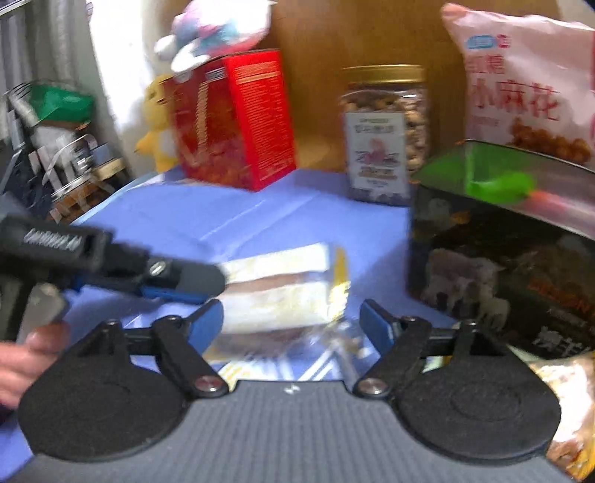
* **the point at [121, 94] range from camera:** 24 in
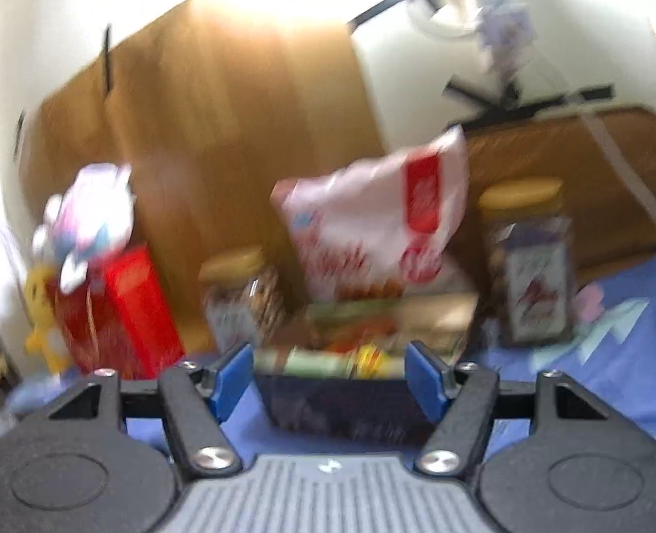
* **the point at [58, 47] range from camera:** 21 in
